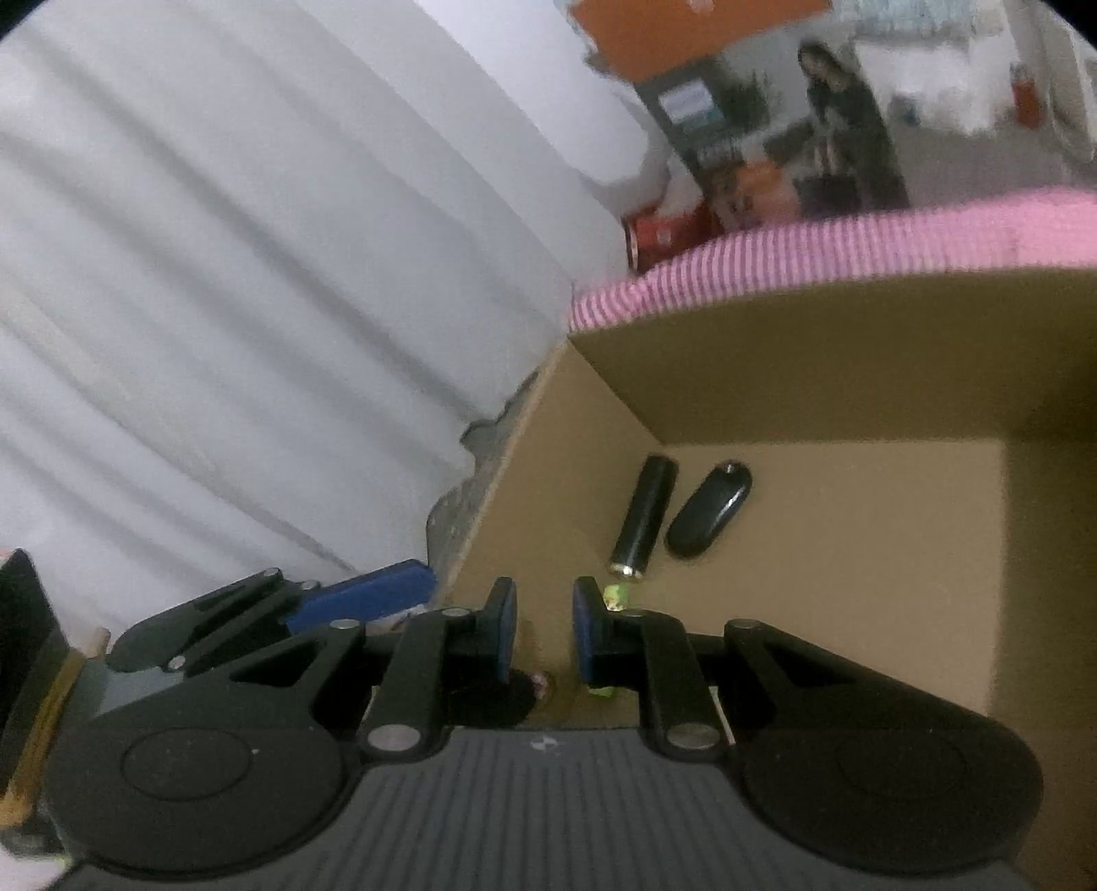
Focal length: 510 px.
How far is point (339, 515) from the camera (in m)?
1.069
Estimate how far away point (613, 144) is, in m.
1.260
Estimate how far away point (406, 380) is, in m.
1.197
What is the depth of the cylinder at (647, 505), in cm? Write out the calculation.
Physical size ≈ 7.7 cm
Edge pixels: (623, 578), (665, 456)
Size in the image = sqrt((665 - 623)^2 + (578 - 456)^2) = 129 px
Depth = focal length * physical size / size in the image = 510 * 7.7 / 129 = 30.4 cm
